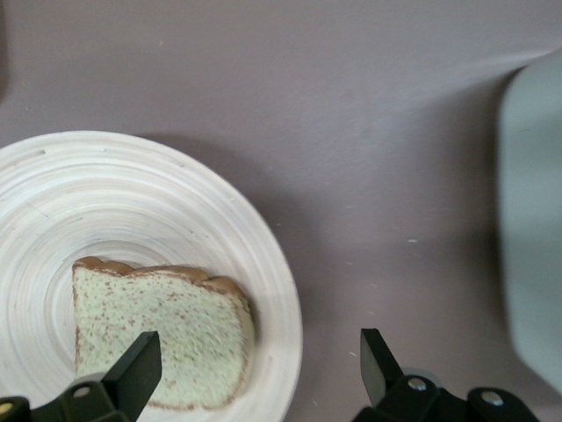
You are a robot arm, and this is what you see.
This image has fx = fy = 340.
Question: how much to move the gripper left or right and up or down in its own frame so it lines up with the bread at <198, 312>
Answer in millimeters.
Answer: Left 52mm, down 26mm

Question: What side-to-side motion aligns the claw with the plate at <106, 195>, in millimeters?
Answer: Left 123mm

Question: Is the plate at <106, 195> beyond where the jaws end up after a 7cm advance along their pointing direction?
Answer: Yes

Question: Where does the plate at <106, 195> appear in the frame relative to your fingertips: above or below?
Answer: Above

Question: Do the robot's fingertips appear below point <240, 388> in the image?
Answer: No

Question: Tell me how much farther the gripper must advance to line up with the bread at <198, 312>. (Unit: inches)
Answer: 3.5in

